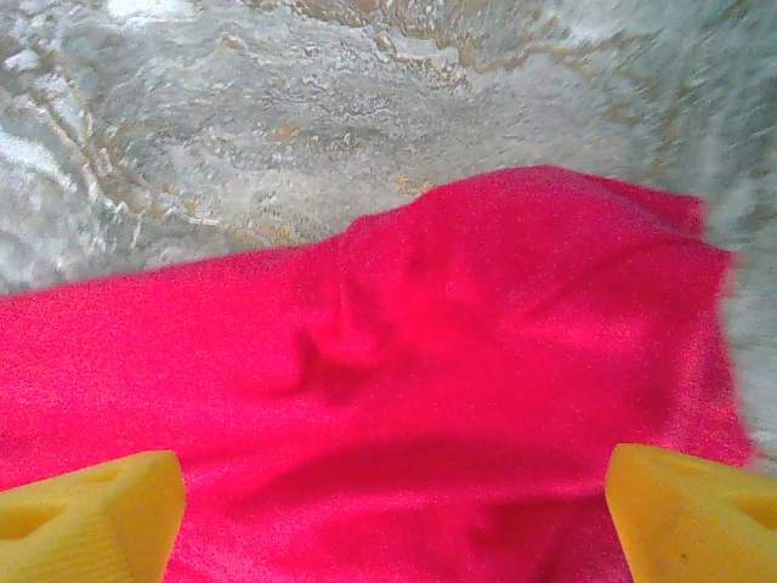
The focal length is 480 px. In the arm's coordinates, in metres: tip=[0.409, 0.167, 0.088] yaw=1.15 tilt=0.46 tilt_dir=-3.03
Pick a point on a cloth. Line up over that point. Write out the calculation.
Cloth: at (397, 400)
Spot straight below the gripper: (445, 386)
Offset right in the image ≈ -0.016 m
Offset up in the image ≈ -0.005 m
Image right, in the arm's axes = (cos(yaw), sin(yaw)) = (cos(1.15), sin(1.15)) = (0.408, 0.913)
Image up, in the arm's axes = (-sin(yaw), cos(yaw)) = (-0.913, 0.408)
Move = offset right * image right + offset up * image up = -0.016 * (0.408, 0.913) + (-0.005) * (-0.913, 0.408) = (-0.002, -0.017) m
Target = tip + move = (0.409, 0.167) + (-0.002, -0.017) = (0.407, 0.150) m
Distance to move = sqrt((-0.002)^2 + (-0.017)^2) = 0.017 m
Lined up already (within 0.02 m)? 0.017 < 0.02, so yes
